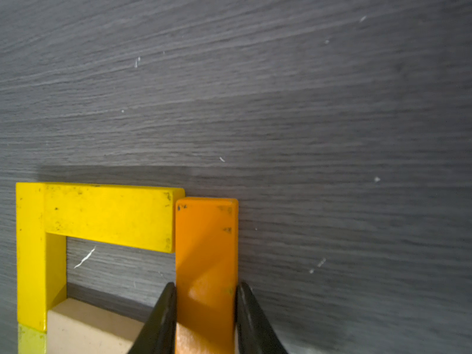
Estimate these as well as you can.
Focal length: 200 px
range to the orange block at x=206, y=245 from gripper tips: 26 mm
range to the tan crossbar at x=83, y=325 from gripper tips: 85 mm
